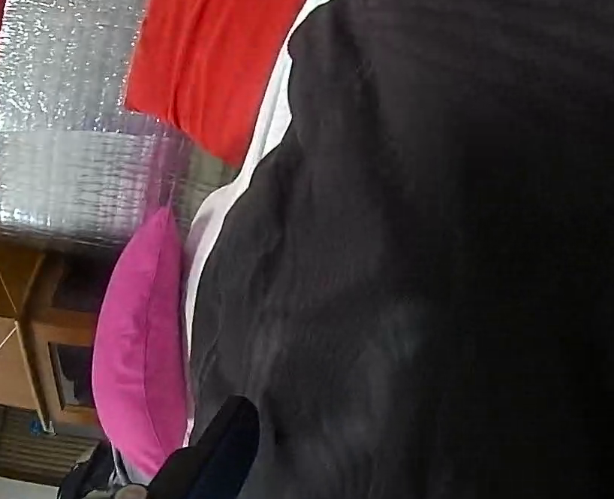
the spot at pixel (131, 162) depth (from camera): 99.8 cm
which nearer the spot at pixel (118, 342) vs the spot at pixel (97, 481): the spot at pixel (118, 342)
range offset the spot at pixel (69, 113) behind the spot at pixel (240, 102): 18.9 cm
